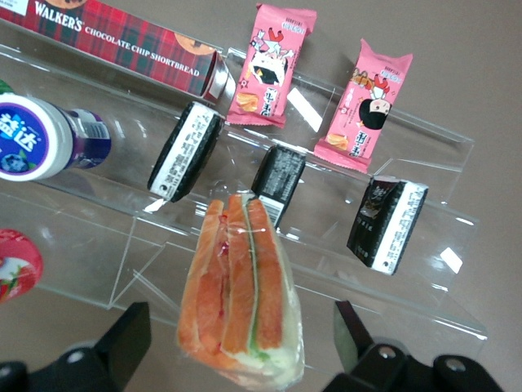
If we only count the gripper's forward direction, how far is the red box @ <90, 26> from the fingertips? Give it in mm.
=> 109 mm along the approach axis.
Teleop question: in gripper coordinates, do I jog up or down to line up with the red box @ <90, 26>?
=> It's up.
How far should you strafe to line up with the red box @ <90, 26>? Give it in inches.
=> Probably 5.0 in to the left.
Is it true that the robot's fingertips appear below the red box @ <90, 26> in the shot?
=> Yes.
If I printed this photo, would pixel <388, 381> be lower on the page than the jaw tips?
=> Yes.
